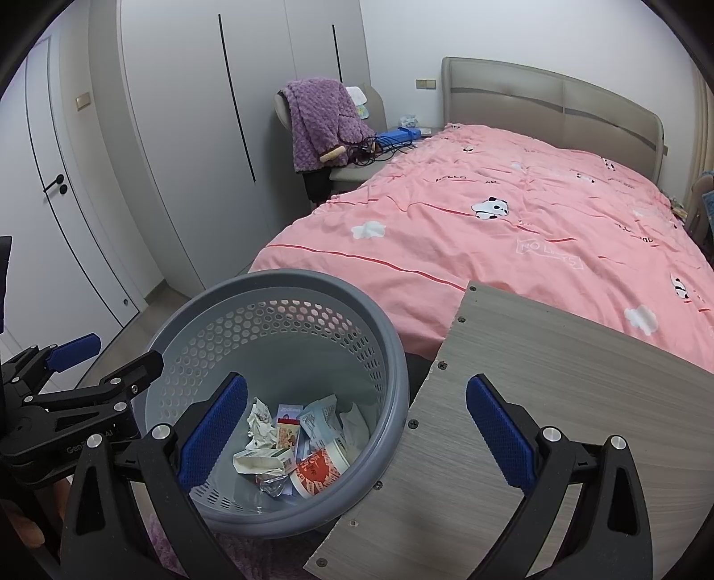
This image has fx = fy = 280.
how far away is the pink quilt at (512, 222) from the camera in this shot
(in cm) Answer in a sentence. The pink quilt at (512, 222) appears at a camera distance of 50.7 cm.
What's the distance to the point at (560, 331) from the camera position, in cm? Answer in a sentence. The point at (560, 331) lies at roughly 22.0 cm from the camera.
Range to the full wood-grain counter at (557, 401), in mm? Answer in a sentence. The range from the camera to the full wood-grain counter at (557, 401) is 172 mm.
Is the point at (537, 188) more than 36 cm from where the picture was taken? yes
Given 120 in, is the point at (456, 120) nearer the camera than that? yes
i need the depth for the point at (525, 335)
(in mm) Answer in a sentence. The camera sees the point at (525, 335) at a depth of 226 mm.
